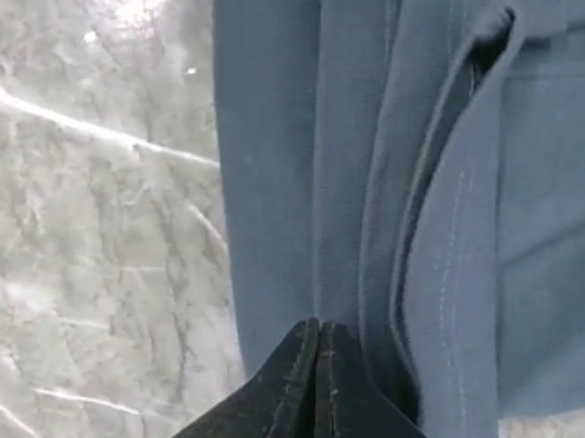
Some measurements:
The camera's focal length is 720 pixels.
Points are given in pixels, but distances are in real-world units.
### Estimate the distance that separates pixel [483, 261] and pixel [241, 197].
6.3 cm

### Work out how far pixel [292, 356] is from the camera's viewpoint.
12.2 cm

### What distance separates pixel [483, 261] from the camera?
17.9 cm

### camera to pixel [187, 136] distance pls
19.8 cm

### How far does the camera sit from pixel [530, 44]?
17.9 cm

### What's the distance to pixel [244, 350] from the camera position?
19.5 cm

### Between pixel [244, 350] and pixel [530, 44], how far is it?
10.9 cm

